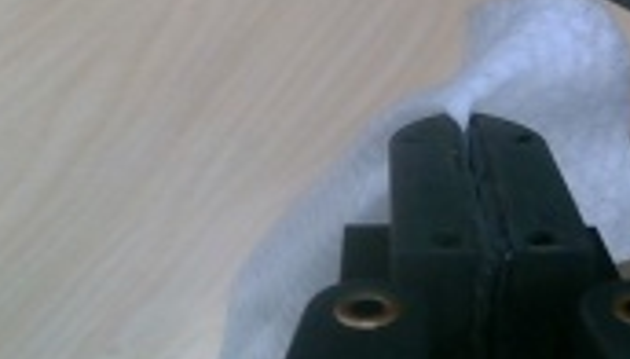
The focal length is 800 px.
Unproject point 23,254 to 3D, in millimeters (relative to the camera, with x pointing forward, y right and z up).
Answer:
(315, -110, -28)

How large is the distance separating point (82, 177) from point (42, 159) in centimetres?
1.9

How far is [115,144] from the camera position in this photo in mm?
345

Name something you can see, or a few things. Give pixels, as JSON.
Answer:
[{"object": "wipe", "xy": [543, 82]}]

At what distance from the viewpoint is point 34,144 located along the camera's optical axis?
341 mm

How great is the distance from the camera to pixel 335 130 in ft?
1.181

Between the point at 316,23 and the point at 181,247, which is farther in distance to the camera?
the point at 316,23

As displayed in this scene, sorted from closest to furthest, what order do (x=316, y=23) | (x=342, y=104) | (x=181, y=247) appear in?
(x=181, y=247), (x=342, y=104), (x=316, y=23)

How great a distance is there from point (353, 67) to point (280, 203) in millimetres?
83

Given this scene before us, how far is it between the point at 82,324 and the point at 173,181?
0.068 meters

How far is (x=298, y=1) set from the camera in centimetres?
39.8

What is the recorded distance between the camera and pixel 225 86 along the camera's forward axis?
0.367m

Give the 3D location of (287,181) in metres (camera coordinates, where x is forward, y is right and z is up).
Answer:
(0.344, -0.011, 0.000)

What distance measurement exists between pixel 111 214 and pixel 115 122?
0.045 metres

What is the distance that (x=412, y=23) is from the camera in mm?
398

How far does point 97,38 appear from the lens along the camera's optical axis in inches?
14.69

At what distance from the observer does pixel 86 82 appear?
14.15 inches
